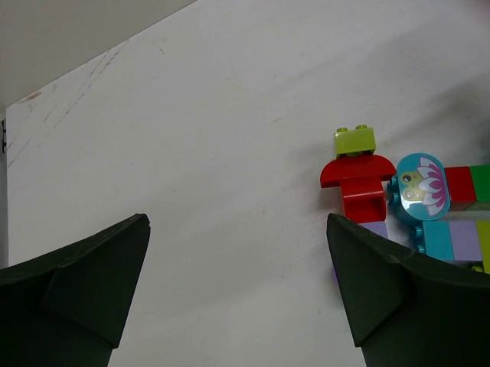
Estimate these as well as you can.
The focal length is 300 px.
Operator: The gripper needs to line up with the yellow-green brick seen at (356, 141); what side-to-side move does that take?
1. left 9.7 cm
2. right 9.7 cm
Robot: 2
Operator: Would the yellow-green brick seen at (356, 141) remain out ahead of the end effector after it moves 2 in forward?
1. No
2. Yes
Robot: 2
